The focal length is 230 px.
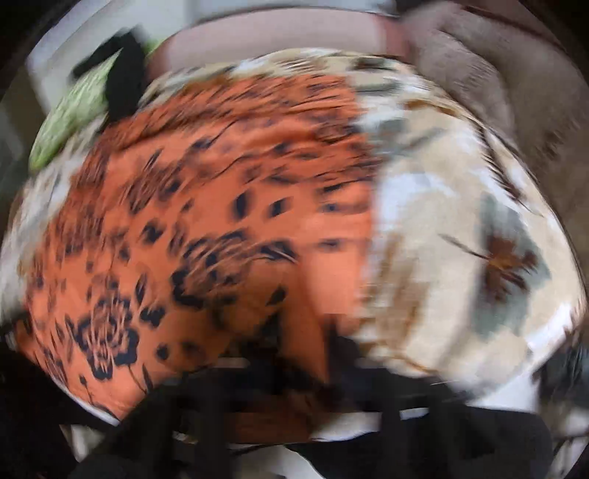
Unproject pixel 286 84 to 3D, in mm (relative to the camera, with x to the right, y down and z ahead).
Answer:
(-19, -278, 282)

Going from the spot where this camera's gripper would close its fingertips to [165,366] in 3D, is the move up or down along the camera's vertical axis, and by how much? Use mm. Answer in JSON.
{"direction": "down", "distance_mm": 29}

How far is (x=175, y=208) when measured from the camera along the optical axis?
16.5 cm

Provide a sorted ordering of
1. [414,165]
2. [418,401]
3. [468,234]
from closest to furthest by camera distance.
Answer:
1. [418,401]
2. [468,234]
3. [414,165]

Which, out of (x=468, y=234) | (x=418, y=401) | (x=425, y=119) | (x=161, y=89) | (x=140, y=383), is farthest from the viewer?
(x=161, y=89)

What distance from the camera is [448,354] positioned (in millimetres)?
116

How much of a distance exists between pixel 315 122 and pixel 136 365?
279 mm

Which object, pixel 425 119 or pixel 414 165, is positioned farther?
pixel 425 119

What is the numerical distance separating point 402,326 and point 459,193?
0.509ft

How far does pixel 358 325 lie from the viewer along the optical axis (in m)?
0.13

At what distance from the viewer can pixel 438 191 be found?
0.599 ft

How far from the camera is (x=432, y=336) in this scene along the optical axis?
0.12m

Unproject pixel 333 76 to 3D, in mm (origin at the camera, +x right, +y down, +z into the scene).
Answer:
(64, -329, 306)

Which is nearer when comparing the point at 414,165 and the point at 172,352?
the point at 172,352

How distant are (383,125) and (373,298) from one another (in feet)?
0.81

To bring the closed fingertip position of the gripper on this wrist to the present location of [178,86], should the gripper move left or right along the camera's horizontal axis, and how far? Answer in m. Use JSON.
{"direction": "left", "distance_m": 0.314}

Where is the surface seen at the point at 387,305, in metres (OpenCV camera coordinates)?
(0.057, 0.030, 0.135)

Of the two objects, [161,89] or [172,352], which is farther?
[161,89]

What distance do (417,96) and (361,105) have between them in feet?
0.56

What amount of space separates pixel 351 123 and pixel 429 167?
0.352 feet

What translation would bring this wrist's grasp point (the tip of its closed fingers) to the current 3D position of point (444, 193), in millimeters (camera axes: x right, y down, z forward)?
(142, -101, 52)

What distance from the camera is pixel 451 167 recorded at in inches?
7.72

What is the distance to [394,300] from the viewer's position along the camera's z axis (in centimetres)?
13.5

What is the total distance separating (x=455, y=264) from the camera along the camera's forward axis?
14.4 centimetres

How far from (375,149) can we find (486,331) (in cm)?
21.2

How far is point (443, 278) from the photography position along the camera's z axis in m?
0.14

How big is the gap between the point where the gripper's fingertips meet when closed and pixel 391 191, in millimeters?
140
